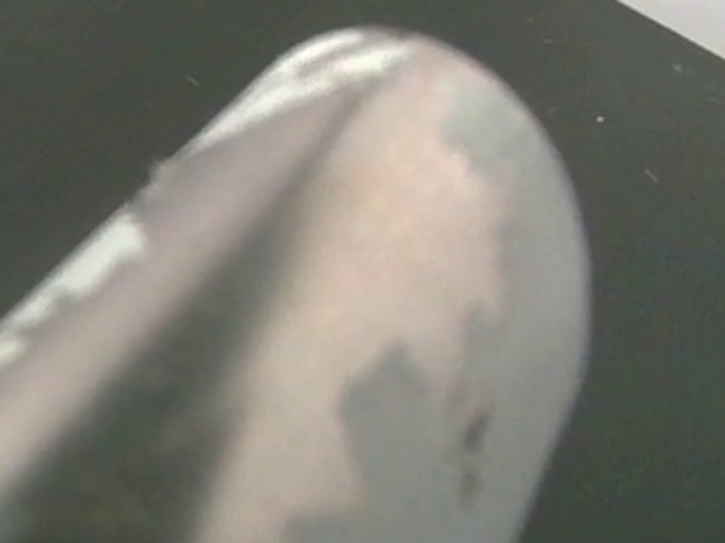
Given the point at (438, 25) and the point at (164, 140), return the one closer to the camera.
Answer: the point at (164, 140)
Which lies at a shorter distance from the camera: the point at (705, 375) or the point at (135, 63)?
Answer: the point at (705, 375)
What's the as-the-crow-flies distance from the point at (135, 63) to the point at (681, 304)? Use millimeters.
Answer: 276 mm
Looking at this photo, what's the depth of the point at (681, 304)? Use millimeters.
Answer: 426 mm
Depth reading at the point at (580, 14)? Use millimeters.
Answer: 545 mm
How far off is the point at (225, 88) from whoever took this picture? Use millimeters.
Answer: 480 mm
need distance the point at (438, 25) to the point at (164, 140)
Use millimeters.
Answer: 168 mm
